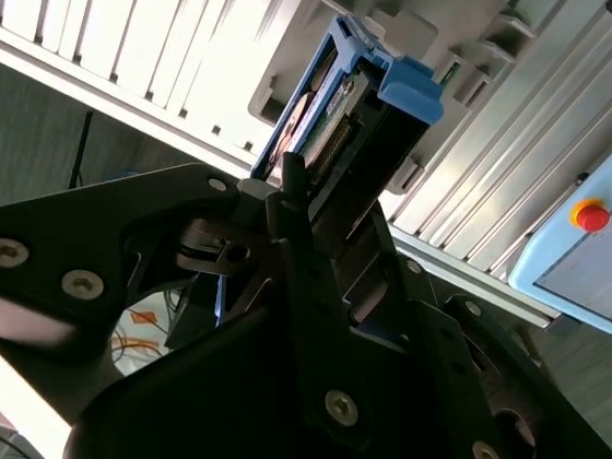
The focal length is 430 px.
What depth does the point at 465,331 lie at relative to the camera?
4.65 inches

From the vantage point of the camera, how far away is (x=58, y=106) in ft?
4.196

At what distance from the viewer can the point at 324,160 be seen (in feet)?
0.471

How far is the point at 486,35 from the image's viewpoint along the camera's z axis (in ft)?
1.377

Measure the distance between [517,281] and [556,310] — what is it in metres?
0.131

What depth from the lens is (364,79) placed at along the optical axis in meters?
0.136

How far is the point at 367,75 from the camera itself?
13.6 centimetres

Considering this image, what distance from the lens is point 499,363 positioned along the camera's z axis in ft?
0.358

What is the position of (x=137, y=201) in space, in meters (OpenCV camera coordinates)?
(-0.037, -0.006, 0.093)

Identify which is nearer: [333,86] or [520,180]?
[333,86]

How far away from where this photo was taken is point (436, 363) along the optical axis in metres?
0.087

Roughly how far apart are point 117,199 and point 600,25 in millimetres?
507

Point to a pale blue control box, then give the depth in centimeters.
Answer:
(591, 269), 54.0 centimeters

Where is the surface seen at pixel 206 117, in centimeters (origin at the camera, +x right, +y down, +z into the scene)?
(-11.0, -12.4, 47.5)

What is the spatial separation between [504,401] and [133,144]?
4.594ft

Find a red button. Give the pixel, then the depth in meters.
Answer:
(591, 214), 0.468 meters

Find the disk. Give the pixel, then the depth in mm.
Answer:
(329, 120), 153 mm

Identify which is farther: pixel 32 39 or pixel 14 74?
pixel 14 74

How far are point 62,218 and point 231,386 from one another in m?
0.045

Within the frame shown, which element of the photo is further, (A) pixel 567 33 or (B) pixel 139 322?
(B) pixel 139 322
